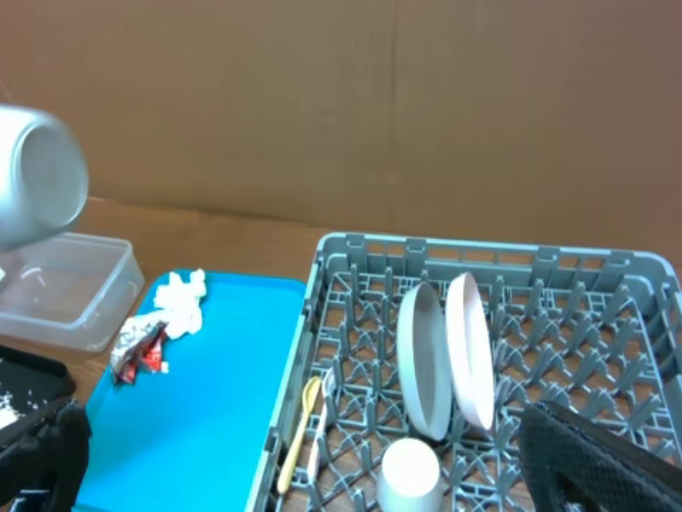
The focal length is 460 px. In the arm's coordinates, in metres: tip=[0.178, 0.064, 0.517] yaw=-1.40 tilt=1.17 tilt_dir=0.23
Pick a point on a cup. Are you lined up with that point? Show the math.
Cup: pixel (12, 171)
Spot straight below the gripper: below the image
Offset right in the image ≈ -0.241 m
Offset up in the image ≈ 0.243 m
Image right, in the arm's axes = (cos(yaw), sin(yaw)) = (cos(-1.40), sin(-1.40)) = (0.170, -0.985)
Image up, in the arm's axes = (-sin(yaw), cos(yaw)) = (0.985, 0.170)
Move = offset right · image right + offset up · image up = -0.241 · (0.170, -0.985) + 0.243 · (0.985, 0.170) = (0.198, 0.279) m
Target = tip + move = (0.178, 0.064) + (0.198, 0.279) = (0.376, 0.343) m
Length of the move = √(0.198² + 0.279²) = 0.342 m
Lined up (within 0.02 m)? 0.342 ≥ 0.02, so no
